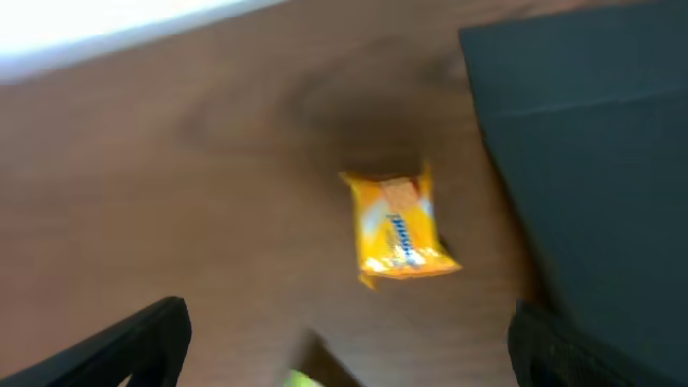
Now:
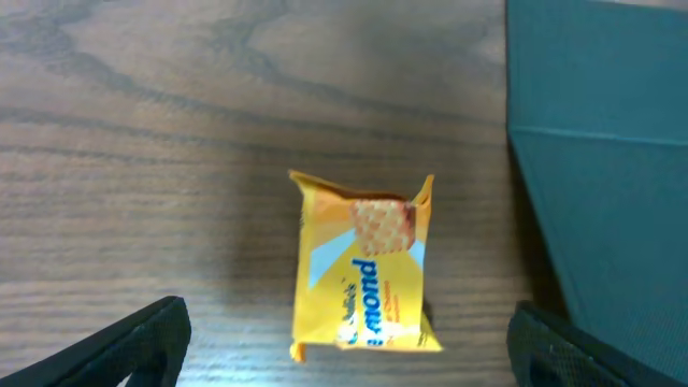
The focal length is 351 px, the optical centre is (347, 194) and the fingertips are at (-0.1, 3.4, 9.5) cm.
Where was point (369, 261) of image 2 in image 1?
[395, 214]
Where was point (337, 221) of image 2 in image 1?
[372, 196]
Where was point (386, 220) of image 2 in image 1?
[402, 190]
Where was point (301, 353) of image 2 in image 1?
[372, 282]
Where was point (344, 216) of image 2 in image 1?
[376, 192]
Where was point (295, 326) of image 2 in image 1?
[360, 263]
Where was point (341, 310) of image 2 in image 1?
[386, 246]
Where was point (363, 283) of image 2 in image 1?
[394, 228]
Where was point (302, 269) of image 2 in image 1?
[357, 230]
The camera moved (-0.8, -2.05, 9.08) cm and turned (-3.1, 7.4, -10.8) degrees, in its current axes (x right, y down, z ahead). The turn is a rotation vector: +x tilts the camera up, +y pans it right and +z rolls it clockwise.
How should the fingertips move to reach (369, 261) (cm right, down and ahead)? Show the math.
Same point in image 1: (395, 214)
Lens distortion: small
Without the rotation = (395, 214) rotated by (3.1, -7.4, 10.8) degrees = (347, 199)
Parallax in y = 199 - 261 = -62 px
Pixels from centre = 199 - 194 = 5 px
Depth = (focal length × move down - pixels from centre × move ahead) / parallax = (351 × (-2.05) - 5 × 9.08) / (-62) = (-719.55 - 45.4) / (-62) = -764.95 / (-62) = 12.3 cm
Right of the camera = (x - centre x) × depth / focal length = (369 - 347) × 12.3 / 351 = 0.8 cm
Down from the camera = (y - centre y) × depth / focal length = (261 - 194) × 12.3 / 351 = 2.3 cm
From the fingertips = (right, down, depth) - fingertips = (0.8, 2.3, 12.3) - (-0.1, 3.4, 9.5) = (0.9, -1.1, 2.8) cm
If I closed now, would that point be between the fingertips? no
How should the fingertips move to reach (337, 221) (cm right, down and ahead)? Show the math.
Same point in image 1: (372, 196)
Lens distortion: small
Without the rotation = (372, 196) rotated by (3.1, -7.4, 10.8) degrees = (328, 177)
Parallax in y = 177 - 221 = -44 px
Pixels from centre = 177 - 194 = -17 px
Depth = (focal length × move down - pixels from centre × move ahead) / parallax = (351 × (-2.05) - (-17) × 9.08) / (-44) = (-719.55 - (-154.36)) / (-44) = -565.19 / (-44) = 12.8 cm
Right of the camera = (x - centre x) × depth / focal length = (337 - 347) × 12.8 / 351 = -0.4 cm
Down from the camera = (y - centre y) × depth / focal length = (221 - 194) × 12.8 / 351 = 1.0 cm
From the fingertips = (right, down, depth) - fingertips = (-0.4, 1.0, 12.8) - (-0.1, 3.4, 9.5) = (-0.3, -2.4, 3.3) cm
If I closed now, would that point be between the fingertips? no
